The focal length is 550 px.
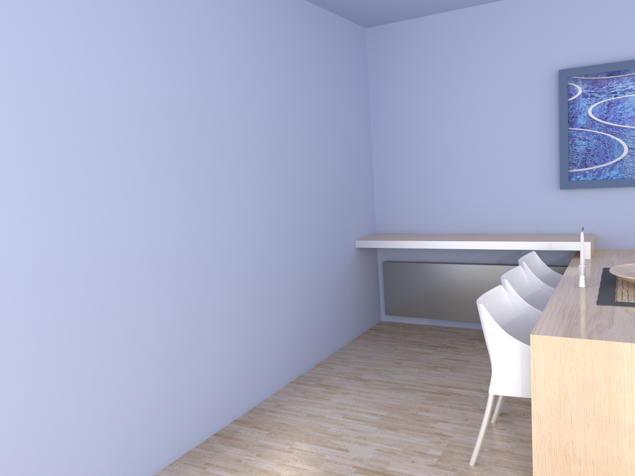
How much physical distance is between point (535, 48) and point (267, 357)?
3.10m

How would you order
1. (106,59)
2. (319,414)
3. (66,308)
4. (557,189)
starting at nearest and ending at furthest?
(66,308), (106,59), (319,414), (557,189)

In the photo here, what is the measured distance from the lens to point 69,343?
2338mm

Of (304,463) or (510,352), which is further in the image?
(304,463)

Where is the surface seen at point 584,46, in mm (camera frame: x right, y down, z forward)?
(1993, -1428, 4105)

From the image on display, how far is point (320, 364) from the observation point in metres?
4.17

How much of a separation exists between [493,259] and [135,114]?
10.5 ft

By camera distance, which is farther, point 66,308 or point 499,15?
point 499,15

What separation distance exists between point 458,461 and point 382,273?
8.52 ft

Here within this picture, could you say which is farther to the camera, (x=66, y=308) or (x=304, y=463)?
(x=304, y=463)

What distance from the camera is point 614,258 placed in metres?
3.82

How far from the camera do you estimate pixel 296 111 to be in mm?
3917

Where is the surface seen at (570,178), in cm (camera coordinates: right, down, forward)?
(194, -46, 421)

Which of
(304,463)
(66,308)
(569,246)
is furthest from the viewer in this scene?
(569,246)

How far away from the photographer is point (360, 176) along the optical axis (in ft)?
15.9

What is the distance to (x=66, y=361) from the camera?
7.64ft

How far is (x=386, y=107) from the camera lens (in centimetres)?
493

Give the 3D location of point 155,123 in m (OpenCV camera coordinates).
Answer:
(-0.81, -0.57, 2.76)

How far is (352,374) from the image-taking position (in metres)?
3.92

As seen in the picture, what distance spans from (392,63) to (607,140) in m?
1.86

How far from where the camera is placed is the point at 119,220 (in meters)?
2.57

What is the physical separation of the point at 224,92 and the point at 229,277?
1.09m

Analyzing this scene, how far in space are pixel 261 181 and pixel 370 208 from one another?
170 centimetres
